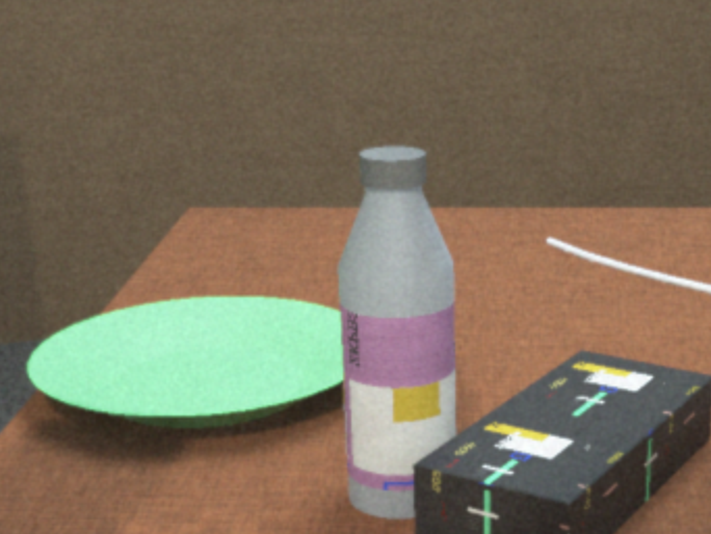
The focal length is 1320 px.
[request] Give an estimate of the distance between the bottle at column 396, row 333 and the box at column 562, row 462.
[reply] 97 mm.
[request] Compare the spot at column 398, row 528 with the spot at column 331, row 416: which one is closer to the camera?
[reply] The spot at column 398, row 528.
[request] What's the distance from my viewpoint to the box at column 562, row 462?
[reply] 595 mm.
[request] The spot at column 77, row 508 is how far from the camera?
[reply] 658 mm.
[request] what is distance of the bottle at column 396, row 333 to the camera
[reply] 603 mm.
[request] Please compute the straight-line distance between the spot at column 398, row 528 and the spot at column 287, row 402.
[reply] 127 mm.
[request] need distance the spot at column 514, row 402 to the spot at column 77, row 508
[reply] 223 mm.
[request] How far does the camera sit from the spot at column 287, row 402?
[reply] 723 mm.
